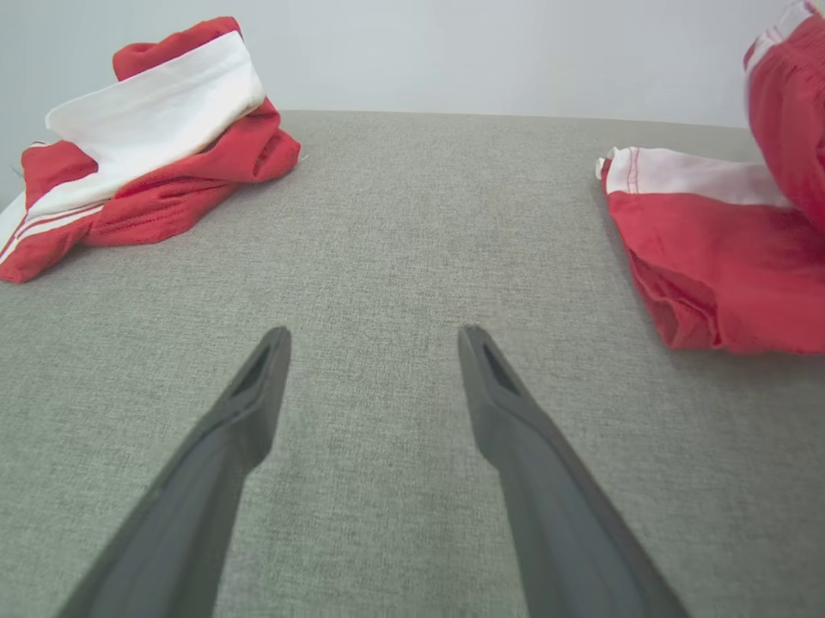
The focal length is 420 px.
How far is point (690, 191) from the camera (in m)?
0.23
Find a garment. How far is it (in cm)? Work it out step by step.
Position in the image: (173, 136)
Opposite edges: (84, 96), (158, 241)
Size in pixels = √((158 − 84)² + (241 − 96)²) = 163 px
Real size ≈ 10.0 cm
Distance from the camera = focal length × real size ÷ size in pixels = 420 × 10.0 ÷ 163 = 25.8 cm
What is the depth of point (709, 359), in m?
0.18
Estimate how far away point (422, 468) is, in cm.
15.8
